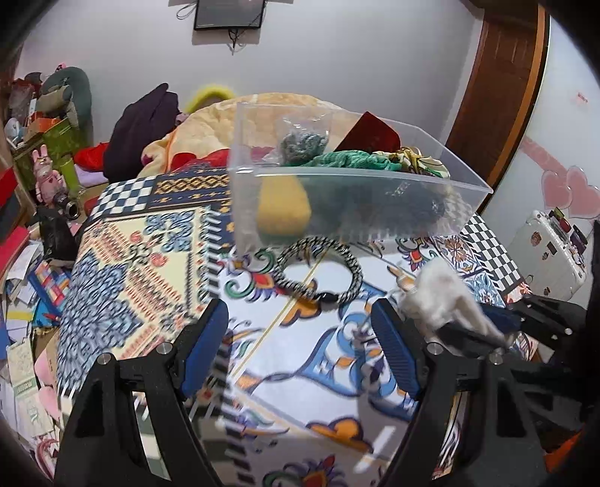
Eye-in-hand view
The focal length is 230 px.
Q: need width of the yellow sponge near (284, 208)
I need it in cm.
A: about 3.4 cm
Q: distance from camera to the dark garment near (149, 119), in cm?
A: about 56.6 cm
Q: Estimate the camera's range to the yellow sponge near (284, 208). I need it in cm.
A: about 14.9 cm
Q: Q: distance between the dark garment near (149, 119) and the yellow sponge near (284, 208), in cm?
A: about 75.4 cm
